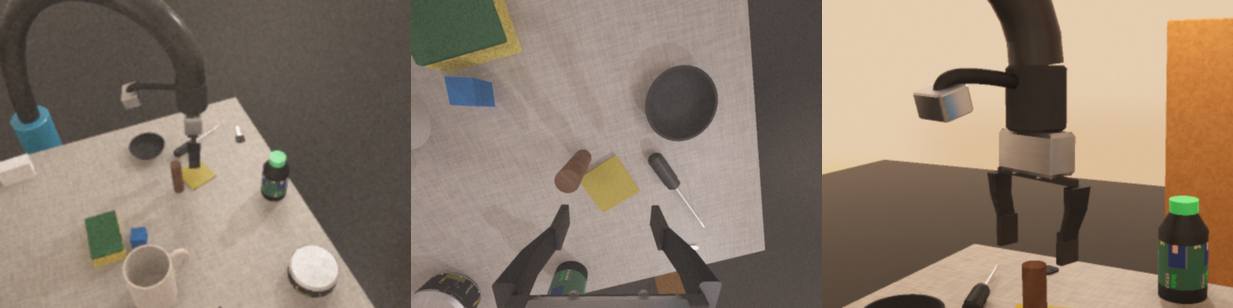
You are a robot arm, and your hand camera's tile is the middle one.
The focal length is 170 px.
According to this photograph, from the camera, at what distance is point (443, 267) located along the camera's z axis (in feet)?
0.842

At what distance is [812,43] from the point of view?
1032 millimetres

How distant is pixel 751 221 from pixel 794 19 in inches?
57.75

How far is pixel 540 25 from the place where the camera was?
18.1 cm

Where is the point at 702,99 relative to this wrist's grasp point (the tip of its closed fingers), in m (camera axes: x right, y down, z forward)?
(0.107, -0.122, 0.035)

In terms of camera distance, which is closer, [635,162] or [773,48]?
[635,162]

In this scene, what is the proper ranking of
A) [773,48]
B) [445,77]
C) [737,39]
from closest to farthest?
[445,77], [737,39], [773,48]

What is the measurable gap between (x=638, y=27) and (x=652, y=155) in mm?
146

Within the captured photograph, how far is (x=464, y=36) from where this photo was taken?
0.153 metres

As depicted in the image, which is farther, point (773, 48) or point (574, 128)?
point (773, 48)

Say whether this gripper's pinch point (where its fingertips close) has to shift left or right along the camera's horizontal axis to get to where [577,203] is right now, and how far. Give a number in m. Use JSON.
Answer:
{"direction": "left", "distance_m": 0.049}

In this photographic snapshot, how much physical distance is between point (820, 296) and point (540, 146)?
9.093 feet

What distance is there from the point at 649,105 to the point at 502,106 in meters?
0.175

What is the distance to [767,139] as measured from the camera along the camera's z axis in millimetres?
1177

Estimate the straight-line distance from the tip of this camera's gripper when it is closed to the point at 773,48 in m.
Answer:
1.506

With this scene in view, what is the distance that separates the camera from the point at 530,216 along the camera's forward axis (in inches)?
9.37

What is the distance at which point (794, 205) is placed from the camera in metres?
1.312

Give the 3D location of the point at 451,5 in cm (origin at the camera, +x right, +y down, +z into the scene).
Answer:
(-14.7, -13.3, 14.7)

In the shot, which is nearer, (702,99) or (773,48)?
(702,99)

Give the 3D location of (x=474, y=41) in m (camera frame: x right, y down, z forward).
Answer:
(-0.133, -0.105, 0.154)

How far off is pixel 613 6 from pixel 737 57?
152 millimetres

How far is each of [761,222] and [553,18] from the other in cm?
38.6

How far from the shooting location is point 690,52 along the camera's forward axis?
0.190 metres

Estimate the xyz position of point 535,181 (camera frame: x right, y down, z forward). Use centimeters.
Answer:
(-11.0, 3.7, 22.5)

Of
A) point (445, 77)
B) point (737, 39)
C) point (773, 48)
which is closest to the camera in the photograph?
point (445, 77)

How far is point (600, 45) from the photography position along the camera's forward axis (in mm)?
186
